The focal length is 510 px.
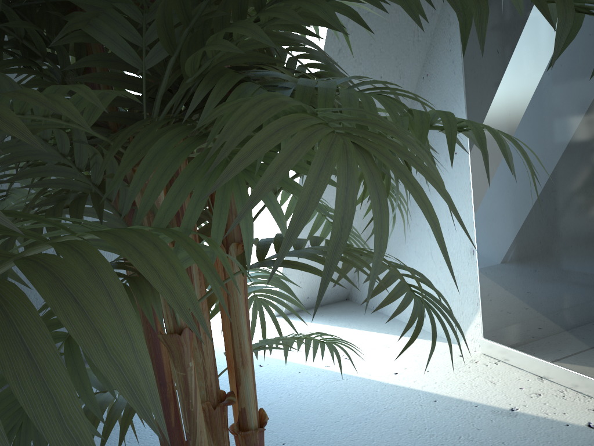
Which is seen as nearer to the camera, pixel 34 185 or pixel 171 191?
pixel 171 191

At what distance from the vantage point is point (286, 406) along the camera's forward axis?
1654 millimetres

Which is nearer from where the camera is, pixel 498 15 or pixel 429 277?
pixel 498 15

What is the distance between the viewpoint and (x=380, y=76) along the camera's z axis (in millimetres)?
1916

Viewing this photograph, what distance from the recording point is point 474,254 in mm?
1853

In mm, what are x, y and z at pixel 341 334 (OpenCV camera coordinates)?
(196, 491, 2273)

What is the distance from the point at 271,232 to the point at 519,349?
47.8 inches

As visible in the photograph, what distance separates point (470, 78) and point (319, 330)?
1.25 m

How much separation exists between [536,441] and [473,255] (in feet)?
2.32

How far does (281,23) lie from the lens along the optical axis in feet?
1.39

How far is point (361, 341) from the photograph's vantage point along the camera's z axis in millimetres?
2154

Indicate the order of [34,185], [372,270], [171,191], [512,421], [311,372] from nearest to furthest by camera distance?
[372,270]
[171,191]
[34,185]
[512,421]
[311,372]

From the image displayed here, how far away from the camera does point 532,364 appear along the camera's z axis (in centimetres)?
168

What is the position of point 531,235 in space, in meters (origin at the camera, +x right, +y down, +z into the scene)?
(0.73, 0.04, 1.61)

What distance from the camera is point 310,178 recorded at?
0.67 ft

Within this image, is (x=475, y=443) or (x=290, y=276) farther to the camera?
(x=290, y=276)

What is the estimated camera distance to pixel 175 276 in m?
0.26

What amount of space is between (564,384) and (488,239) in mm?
507

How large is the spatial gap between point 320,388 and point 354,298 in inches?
40.4

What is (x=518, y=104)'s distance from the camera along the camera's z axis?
1.58 meters

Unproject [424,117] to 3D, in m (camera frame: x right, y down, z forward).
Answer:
(0.10, -0.08, 0.40)

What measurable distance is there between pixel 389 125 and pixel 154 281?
0.13 m

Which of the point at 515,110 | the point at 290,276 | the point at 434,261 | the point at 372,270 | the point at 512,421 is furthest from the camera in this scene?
the point at 290,276
